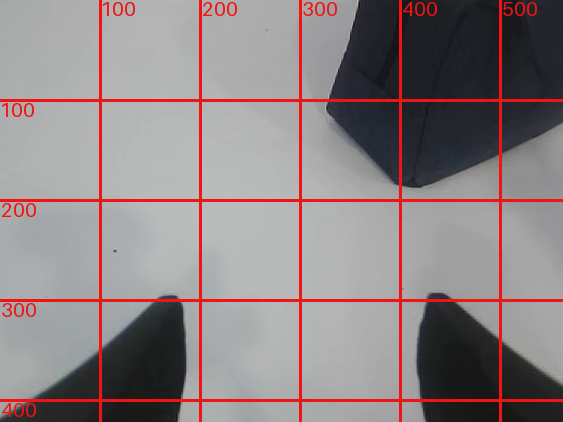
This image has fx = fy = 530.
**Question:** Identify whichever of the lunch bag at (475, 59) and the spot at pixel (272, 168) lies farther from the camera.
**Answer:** The spot at pixel (272, 168)

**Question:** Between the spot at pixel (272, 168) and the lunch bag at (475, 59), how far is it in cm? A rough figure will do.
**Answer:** 19 cm

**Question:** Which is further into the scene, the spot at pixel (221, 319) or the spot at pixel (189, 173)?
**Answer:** The spot at pixel (189, 173)

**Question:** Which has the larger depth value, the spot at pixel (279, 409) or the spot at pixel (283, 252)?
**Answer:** The spot at pixel (283, 252)

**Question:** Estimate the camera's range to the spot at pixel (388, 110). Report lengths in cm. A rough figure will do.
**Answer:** 43 cm

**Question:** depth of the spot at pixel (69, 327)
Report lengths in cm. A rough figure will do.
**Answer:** 38 cm

